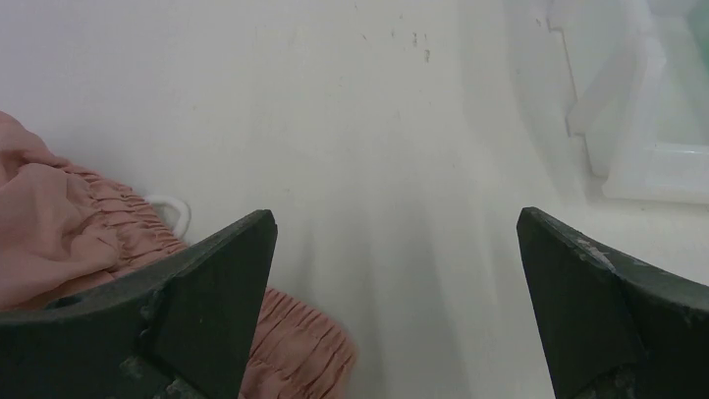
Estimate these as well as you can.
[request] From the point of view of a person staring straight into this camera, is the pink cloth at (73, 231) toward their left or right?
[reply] right
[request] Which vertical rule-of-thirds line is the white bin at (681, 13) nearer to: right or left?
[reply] right
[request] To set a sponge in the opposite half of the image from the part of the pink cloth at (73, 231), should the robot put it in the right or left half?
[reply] right
